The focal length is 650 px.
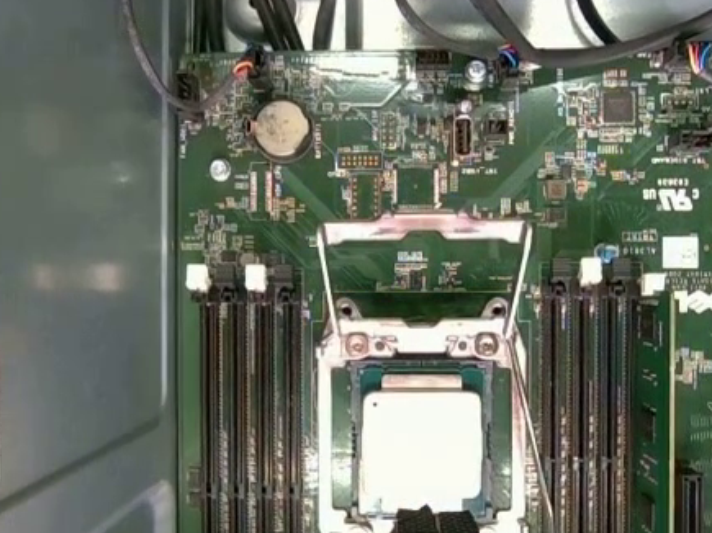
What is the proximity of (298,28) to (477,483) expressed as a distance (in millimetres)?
187

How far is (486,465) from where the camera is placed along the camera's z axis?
0.750 feet

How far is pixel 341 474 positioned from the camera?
235 millimetres

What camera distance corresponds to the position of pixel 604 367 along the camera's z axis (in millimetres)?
227

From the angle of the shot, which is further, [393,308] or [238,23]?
[238,23]

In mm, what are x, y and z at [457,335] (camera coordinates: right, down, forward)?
(36, 25, 228)

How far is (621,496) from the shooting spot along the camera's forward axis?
22.5 centimetres

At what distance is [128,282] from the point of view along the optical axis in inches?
8.29

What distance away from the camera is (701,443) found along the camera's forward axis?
0.226 metres

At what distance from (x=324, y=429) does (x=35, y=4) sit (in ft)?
0.519

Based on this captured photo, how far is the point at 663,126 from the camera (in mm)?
231

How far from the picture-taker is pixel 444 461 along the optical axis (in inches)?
8.90

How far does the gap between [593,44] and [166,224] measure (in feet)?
0.572

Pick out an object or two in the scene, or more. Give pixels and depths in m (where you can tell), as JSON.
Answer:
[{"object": "case wall", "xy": [35, 210], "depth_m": 0.159}, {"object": "thin wire locking lever", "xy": [526, 432]}, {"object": "cpu cover", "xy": [426, 231], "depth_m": 0.234}]

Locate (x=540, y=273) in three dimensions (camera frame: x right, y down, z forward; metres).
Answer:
(0.068, 0.003, 0.233)

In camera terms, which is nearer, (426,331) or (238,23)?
(426,331)

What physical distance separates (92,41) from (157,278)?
0.082 meters
